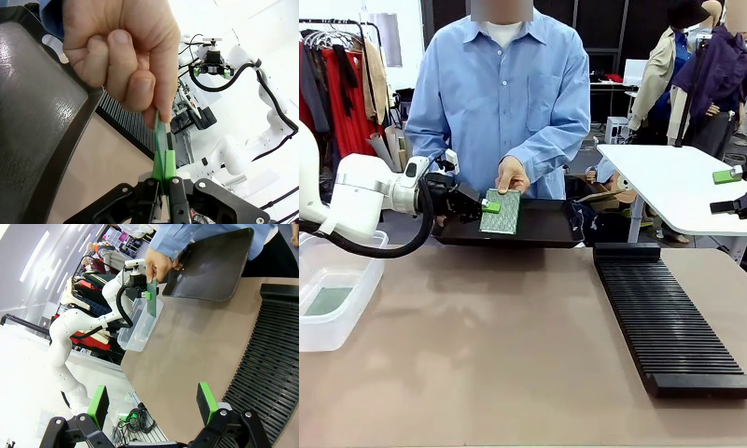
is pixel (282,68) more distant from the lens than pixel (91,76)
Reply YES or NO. YES
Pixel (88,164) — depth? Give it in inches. approximately 12.9 in
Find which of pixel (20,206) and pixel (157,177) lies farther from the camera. pixel (20,206)
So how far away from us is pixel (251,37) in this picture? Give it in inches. approximately 138.9 in
